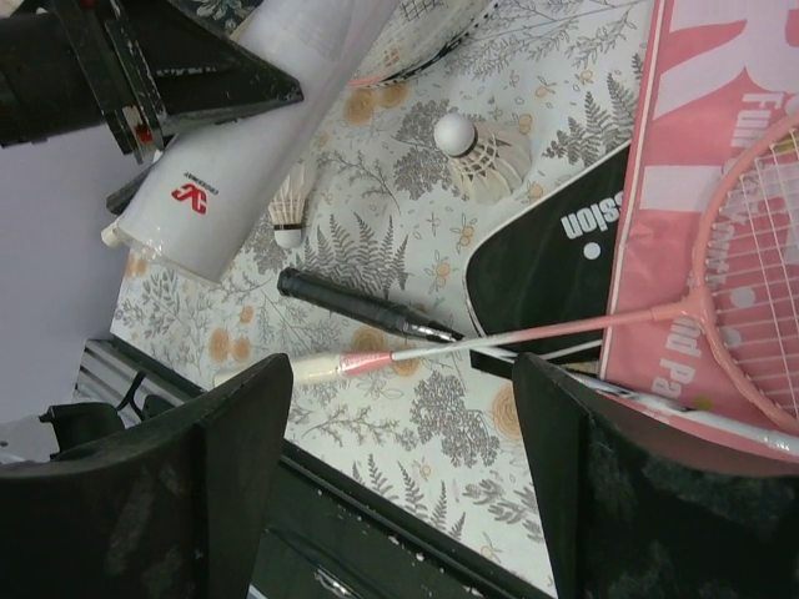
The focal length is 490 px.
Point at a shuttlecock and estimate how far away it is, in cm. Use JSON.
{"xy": [490, 156], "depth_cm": 34.7}
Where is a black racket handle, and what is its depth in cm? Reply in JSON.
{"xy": [397, 318], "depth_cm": 38.2}
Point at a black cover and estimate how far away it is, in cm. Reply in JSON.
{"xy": [531, 277], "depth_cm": 34.1}
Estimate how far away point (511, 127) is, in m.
0.38
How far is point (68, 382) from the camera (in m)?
0.74
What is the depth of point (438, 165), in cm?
41.8
